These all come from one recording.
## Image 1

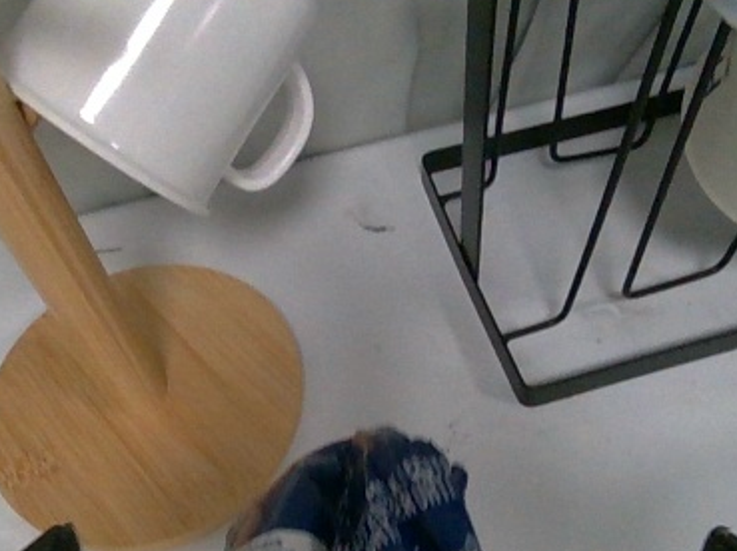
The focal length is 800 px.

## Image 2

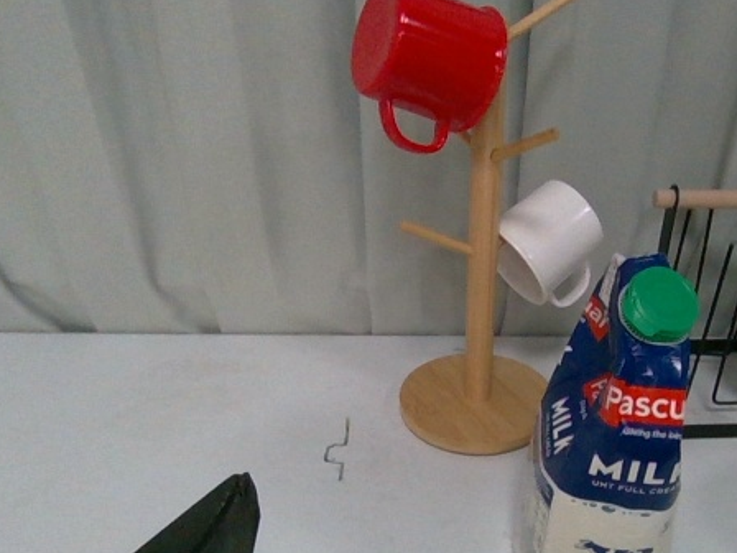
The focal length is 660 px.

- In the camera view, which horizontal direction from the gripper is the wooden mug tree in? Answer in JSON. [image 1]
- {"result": "left"}
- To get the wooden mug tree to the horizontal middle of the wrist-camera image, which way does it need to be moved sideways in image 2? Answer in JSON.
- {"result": "left"}
